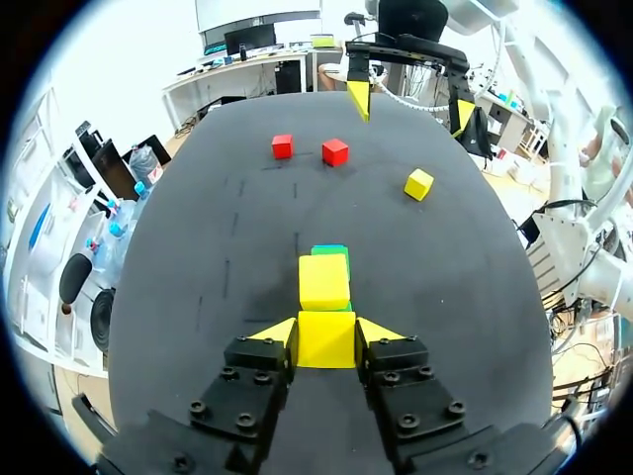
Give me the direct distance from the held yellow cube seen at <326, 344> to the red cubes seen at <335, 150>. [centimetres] Best guess: 27.1 centimetres.
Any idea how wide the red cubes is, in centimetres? 4.2 centimetres, roughly.
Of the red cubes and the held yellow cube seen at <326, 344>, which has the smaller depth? The held yellow cube, I think.
